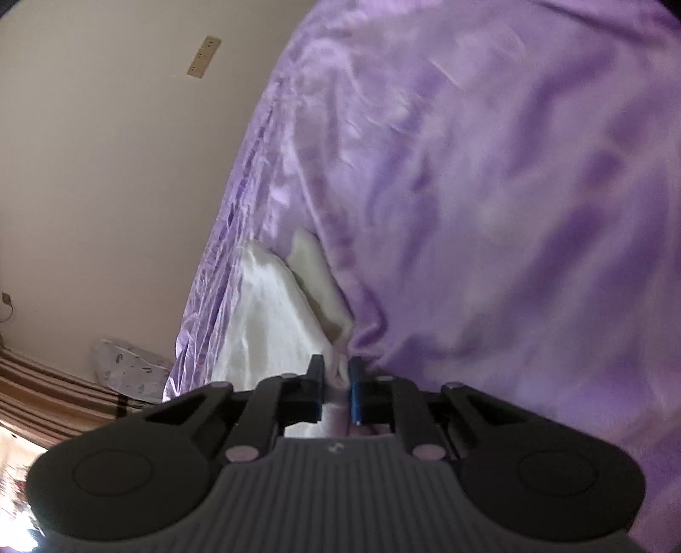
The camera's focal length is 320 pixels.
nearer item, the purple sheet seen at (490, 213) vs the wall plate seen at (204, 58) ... purple sheet
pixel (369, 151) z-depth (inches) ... 9.3
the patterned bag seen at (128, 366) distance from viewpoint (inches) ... 65.3
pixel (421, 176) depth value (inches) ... 7.2
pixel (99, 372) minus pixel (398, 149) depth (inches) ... 54.0
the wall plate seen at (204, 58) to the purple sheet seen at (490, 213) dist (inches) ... 70.2
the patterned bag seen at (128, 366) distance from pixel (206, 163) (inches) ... 52.2
